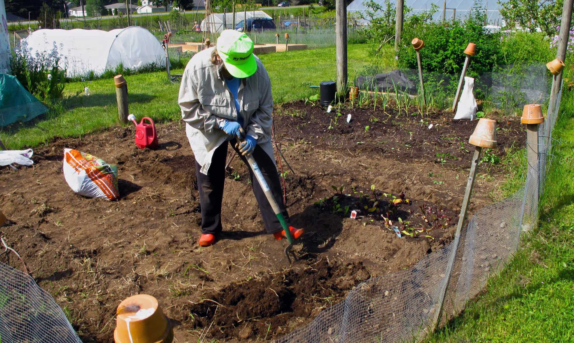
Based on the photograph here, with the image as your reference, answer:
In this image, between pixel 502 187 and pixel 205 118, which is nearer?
pixel 205 118

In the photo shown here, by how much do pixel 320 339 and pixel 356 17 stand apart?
23383 millimetres

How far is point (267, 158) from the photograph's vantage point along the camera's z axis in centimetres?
375

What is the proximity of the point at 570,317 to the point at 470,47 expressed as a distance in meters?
4.72

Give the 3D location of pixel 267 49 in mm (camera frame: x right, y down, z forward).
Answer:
(-789, -4942, 18281)

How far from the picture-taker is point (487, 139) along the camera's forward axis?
2330 mm

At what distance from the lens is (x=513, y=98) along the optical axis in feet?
22.7

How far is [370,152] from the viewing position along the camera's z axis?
584cm

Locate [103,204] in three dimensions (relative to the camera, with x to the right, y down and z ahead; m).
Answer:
(-1.89, 0.35, 4.66)

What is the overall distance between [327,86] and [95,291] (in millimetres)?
5436

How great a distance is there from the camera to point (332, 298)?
10.5 ft

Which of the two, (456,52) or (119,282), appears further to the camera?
(456,52)

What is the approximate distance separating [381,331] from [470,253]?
0.78 m

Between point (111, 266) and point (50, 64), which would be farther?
point (50, 64)

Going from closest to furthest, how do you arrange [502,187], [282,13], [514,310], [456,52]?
[514,310], [502,187], [456,52], [282,13]

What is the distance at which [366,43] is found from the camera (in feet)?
70.3

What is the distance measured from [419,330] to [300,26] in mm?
28999

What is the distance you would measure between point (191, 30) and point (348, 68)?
17.6 m

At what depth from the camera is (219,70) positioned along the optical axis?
3.38 m

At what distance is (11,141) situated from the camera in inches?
246

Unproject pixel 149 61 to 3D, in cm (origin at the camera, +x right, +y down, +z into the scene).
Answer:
(-394, -316, 1294)

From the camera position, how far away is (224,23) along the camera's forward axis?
1334 cm

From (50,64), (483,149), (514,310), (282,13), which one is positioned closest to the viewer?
(514,310)
